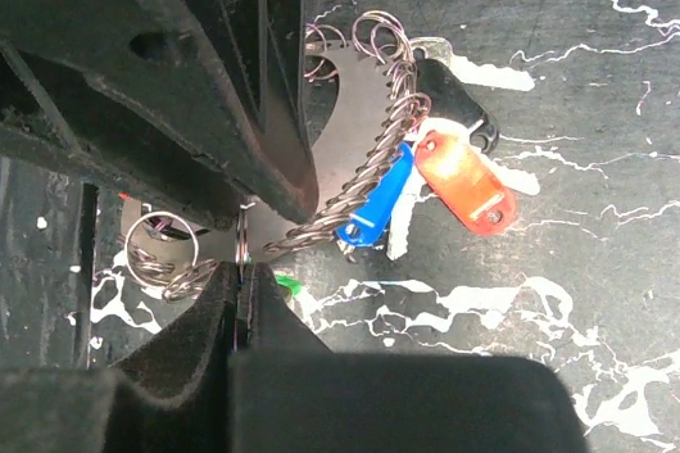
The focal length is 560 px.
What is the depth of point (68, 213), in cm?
28.0
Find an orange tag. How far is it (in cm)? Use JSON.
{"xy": [472, 193], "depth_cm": 22.0}
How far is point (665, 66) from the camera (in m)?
0.21
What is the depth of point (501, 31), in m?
0.23
